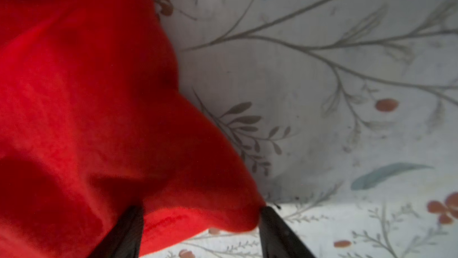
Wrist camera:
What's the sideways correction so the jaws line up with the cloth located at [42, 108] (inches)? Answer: left 2.8
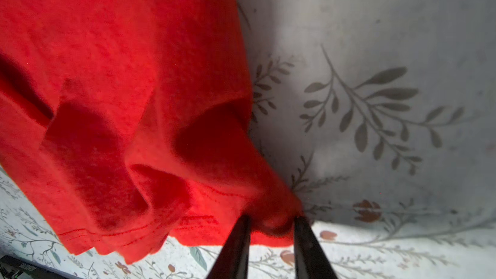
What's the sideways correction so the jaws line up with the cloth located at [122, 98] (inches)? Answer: left 2.7
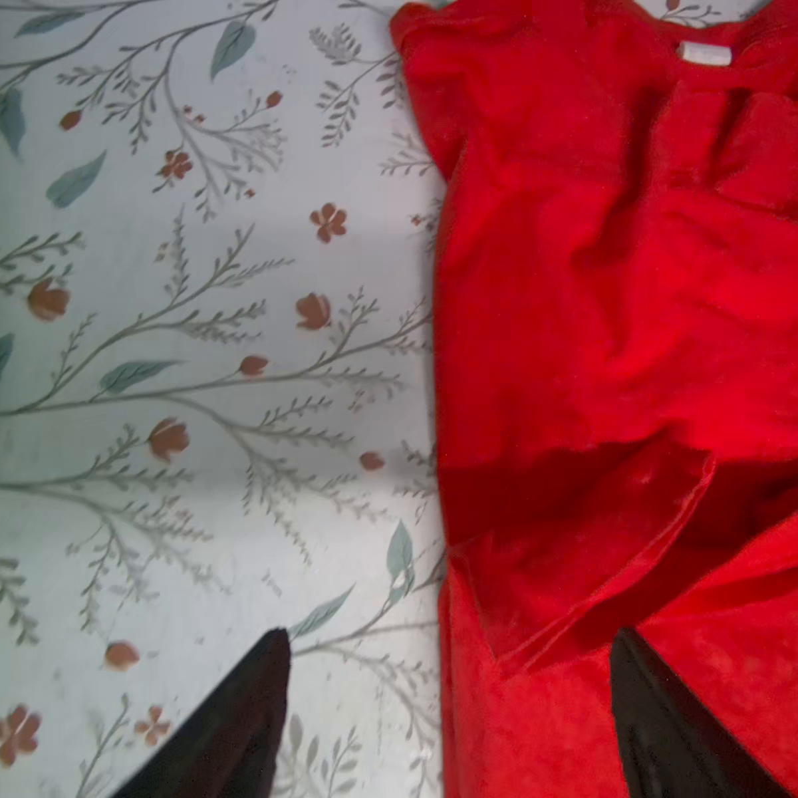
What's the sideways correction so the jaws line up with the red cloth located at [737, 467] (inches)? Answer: right 4.9
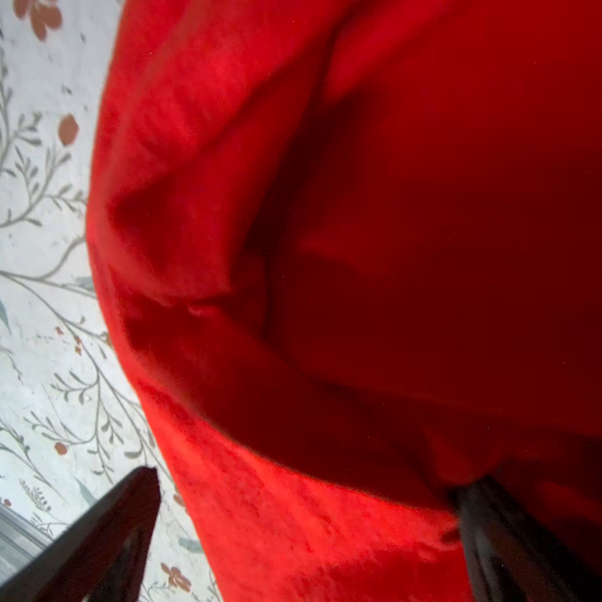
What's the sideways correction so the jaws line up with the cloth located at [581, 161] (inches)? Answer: right 2.0
